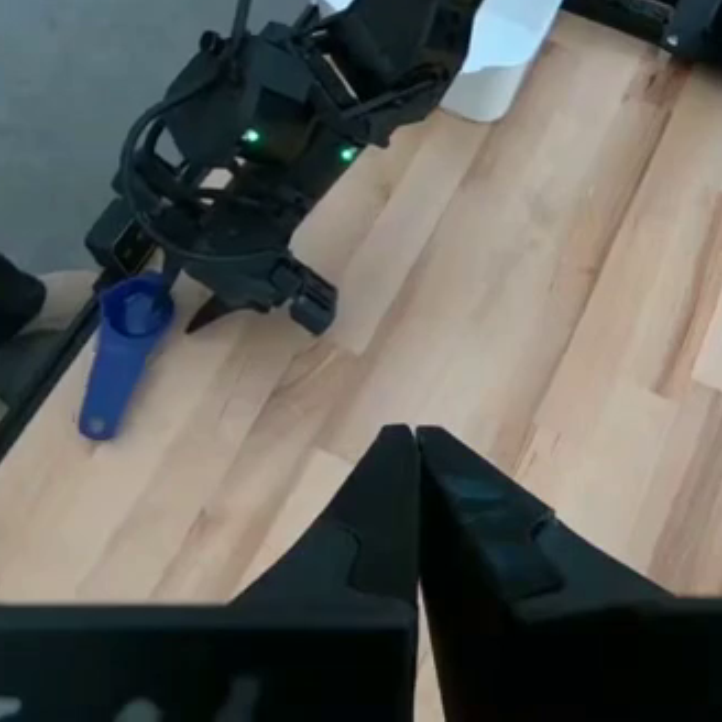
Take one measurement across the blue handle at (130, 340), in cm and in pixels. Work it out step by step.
Real size ≈ 12.0 cm
Endpoints: (115, 434), (141, 275)
Size in the image = sqrt((141 - 115)^2 + (434 - 275)^2) = 161 px
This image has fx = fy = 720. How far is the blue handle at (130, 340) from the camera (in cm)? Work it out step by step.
Depth = focal length * real size / size in the image = 720 * 12.0 / 161 = 53.7 cm
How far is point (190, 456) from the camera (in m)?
0.53
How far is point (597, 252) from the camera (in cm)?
59.1
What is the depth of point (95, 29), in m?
1.77
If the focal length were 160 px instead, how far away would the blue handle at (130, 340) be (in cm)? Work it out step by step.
Depth = focal length * real size / size in the image = 160 * 12.0 / 161 = 11.9 cm
